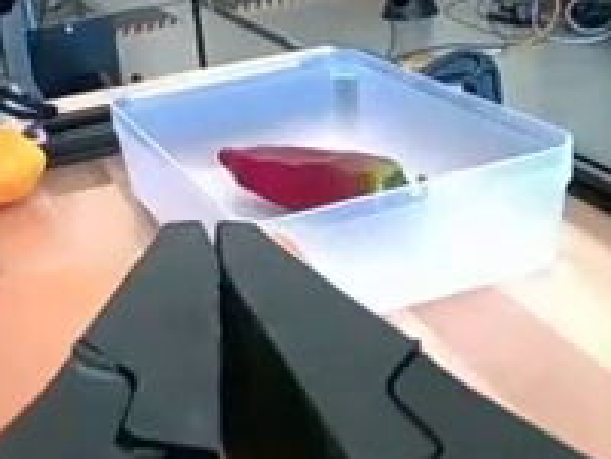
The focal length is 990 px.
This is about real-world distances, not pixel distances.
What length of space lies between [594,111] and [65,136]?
9.057 ft

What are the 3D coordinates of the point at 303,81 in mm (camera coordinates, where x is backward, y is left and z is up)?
(-742, 3, 110)

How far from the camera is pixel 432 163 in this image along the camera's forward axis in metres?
0.659

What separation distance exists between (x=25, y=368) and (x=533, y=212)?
0.272 m

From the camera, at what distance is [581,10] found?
4.047 m

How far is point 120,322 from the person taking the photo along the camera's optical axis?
0.080 metres

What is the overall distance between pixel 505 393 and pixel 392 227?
0.095 metres

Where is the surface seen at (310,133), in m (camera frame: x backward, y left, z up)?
(-0.749, -0.001, 0.072)

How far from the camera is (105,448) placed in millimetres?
61

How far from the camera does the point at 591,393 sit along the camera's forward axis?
1.492ft

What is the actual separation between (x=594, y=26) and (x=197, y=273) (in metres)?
4.206

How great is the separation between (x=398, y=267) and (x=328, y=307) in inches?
17.16

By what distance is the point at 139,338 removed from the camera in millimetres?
77

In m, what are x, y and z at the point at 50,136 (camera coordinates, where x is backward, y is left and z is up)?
(-0.780, 0.207, 0.074)

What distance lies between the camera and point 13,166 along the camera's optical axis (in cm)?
67.2

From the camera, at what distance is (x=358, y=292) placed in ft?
1.684

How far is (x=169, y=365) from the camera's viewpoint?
0.240 feet

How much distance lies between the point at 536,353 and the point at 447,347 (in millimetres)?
38
